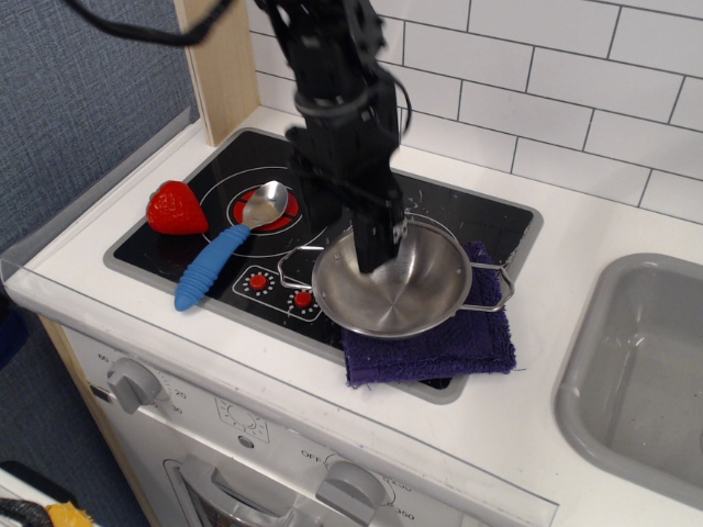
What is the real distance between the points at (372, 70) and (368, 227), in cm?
8.7
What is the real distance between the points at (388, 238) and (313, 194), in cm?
6.0
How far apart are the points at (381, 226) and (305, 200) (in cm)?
6.9
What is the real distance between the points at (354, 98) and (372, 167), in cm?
4.5
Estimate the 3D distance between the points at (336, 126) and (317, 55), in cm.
3.9
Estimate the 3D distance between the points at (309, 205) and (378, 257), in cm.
6.0
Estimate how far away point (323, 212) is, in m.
0.44
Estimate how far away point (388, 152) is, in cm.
38.7
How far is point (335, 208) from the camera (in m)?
0.45
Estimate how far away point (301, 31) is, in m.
0.33
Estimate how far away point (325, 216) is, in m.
0.44
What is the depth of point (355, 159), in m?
0.38
